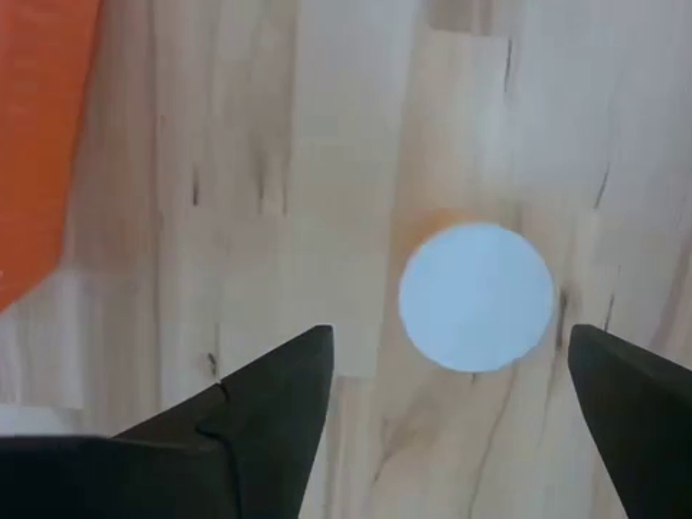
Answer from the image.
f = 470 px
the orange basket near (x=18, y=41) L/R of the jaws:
left
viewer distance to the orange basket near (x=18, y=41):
5in
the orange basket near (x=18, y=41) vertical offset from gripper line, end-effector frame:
up 3in
